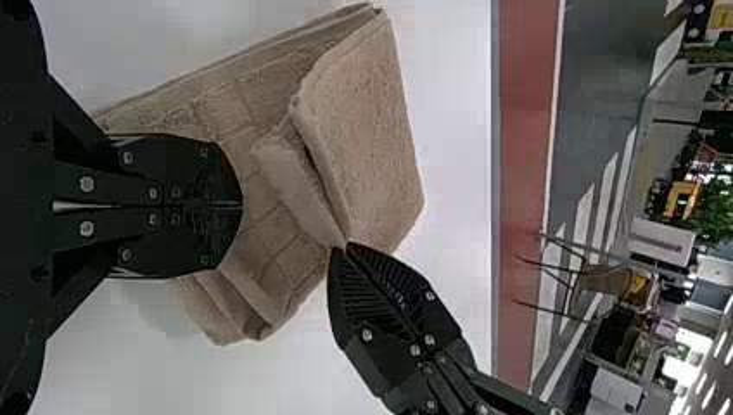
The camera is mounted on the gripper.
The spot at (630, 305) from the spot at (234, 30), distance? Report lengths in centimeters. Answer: 926.7cm
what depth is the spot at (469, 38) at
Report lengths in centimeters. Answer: 41.4cm
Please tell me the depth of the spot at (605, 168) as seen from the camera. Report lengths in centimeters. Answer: 481.2cm
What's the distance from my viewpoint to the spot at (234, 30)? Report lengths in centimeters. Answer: 23.2cm
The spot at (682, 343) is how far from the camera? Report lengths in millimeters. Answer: 8325mm
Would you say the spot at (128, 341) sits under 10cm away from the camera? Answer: no
